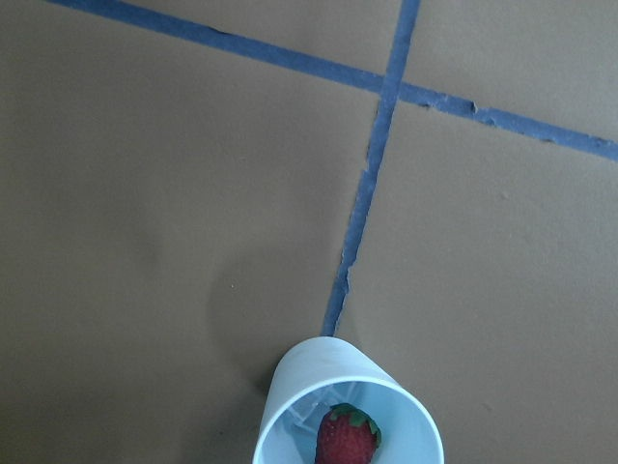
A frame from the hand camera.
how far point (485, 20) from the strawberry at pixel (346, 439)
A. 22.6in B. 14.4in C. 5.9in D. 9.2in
D. 9.2in
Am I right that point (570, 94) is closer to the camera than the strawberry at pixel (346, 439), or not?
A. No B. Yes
A. No
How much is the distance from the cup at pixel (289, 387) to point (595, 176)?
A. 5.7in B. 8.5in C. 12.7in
B. 8.5in
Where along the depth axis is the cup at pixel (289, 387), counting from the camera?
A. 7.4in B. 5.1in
A. 7.4in
